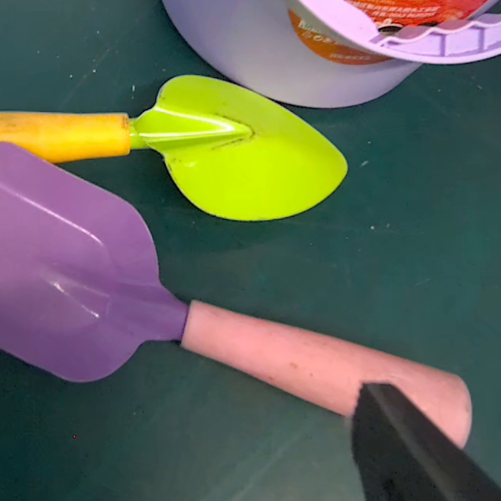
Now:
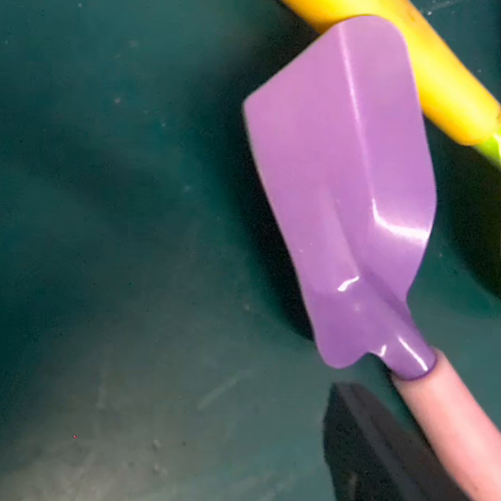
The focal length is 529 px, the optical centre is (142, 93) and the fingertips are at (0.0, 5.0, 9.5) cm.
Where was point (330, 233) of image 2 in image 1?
[64, 287]
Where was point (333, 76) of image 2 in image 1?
out of view
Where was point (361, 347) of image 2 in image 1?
[132, 344]
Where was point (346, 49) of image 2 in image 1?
out of view
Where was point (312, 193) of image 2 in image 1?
[29, 276]
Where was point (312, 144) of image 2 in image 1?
[4, 248]
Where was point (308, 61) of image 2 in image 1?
out of view
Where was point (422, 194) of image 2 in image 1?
[118, 208]
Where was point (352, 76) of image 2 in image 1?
[3, 184]
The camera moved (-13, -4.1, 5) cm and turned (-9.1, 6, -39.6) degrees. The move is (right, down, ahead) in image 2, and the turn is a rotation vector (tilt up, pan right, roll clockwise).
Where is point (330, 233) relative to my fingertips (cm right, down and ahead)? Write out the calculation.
Same point in image 1: (64, 287)
Lens distortion: small
With the camera's turn undone = (64, 287) rotated by (9.1, -6, 39.6) degrees = (-65, 96)
Shift in x = -65 − 330 = -395 px
Pixels from centre = -65 − 142 = -207 px
Depth = (focal length × move right − pixels from centre × move ahead) ÷ shift = (529 × (-13) − (-207) × 5) ÷ (-395) = (-6877 − (-1035)) ÷ (-395) = -5842 ÷ (-395) = 14.8 cm
Right of the camera ≈ 5.3 cm
Down from the camera ≈ 3.6 cm
From the fingertips = (right, down, depth) − fingertips = (5.3, 3.6, 14.8) − (0.0, 5.0, 9.5) = (5.3, -1.4, 5.3) cm
Would the fingertips close on that exact spot? no
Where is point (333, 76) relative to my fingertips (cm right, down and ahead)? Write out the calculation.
Same point in image 1: out of view, so can't triangulate
Depth by eye ≈ 14.1 cm
Right of the camera = (x − centre x) × depth ÷ focal length = (333 − 142) × 14.1 ÷ 529 = 5.1 cm
Down from the camera = (y − centre y) × depth ÷ focal length = (76 − 93) × 14.1 ÷ 529 = -0.5 cm
From the fingertips = (right, down, depth) − fingertips = (5.1, -0.5, 14.1) − (0.0, 5.0, 9.5) = (5.1, -5.5, 4.6) cm
Would the fingertips close on that exact spot? no
